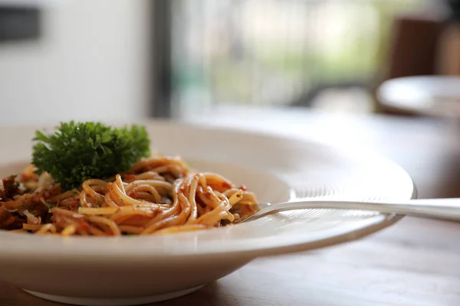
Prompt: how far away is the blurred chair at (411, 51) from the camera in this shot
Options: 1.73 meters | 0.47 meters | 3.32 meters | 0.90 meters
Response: 3.32 meters

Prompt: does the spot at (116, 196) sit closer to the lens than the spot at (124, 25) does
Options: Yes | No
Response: Yes

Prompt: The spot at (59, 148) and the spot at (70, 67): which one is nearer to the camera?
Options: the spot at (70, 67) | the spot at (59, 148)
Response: the spot at (59, 148)

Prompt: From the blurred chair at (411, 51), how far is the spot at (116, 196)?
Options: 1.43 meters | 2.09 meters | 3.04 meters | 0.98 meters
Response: 2.09 meters

